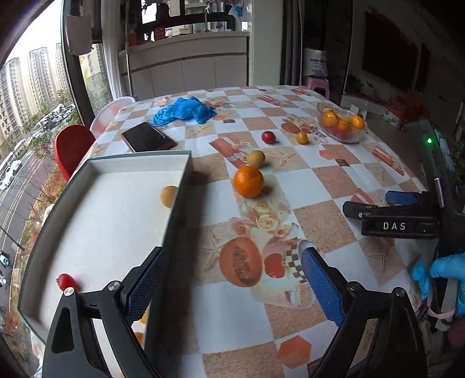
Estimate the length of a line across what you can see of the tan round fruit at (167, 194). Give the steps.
Physical size ≈ 2.4 cm
Opposite edges: (164, 205), (170, 185)
Apparent size = sqrt((170 - 164)^2 + (205 - 185)^2) = 21 px
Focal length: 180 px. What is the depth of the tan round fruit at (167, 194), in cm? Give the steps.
Depth = focal length * physical size / apparent size = 180 * 2.4 / 21 = 20.6 cm
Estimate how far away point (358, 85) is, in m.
1.773
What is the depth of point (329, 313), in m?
0.065
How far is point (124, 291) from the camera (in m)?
0.063
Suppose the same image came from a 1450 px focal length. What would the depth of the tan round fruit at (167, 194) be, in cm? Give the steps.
Depth = focal length * physical size / apparent size = 1450 * 2.4 / 21 = 165.7 cm
